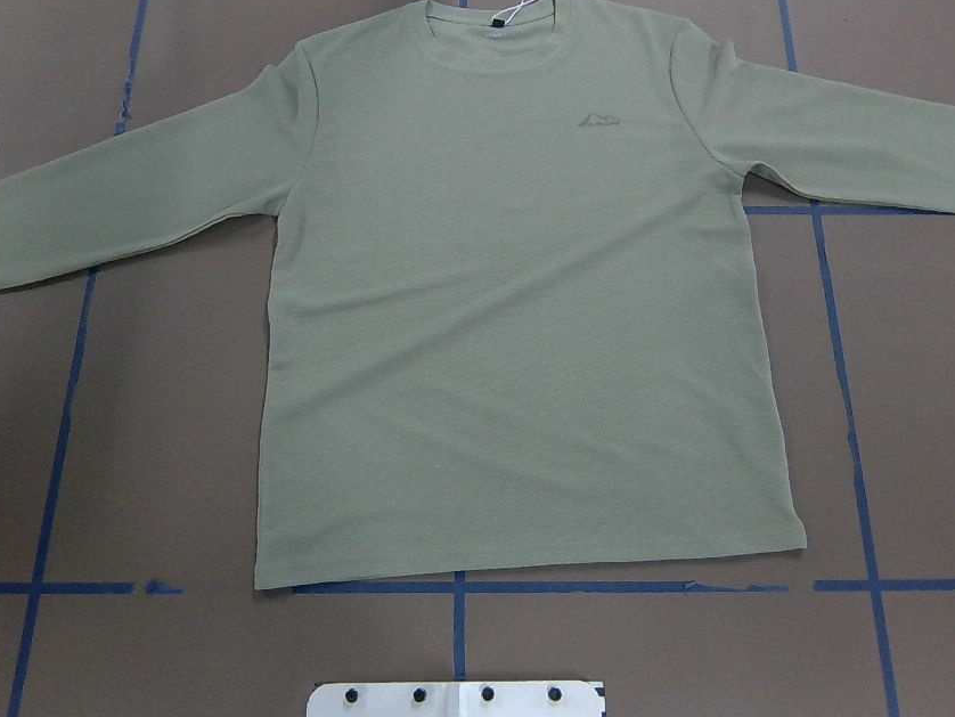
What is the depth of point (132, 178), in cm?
90.2
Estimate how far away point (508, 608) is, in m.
0.752
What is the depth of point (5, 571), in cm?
75.8
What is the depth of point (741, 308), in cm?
85.4
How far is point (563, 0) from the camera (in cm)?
98.7
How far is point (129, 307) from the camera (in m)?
0.855
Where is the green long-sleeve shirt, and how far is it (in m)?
(515, 326), 0.852 m
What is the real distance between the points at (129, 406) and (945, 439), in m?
0.837
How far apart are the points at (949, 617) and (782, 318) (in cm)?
32.3
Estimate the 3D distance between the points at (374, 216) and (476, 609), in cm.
42.8
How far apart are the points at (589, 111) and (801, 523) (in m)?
0.507
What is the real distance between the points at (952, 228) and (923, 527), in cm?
33.8
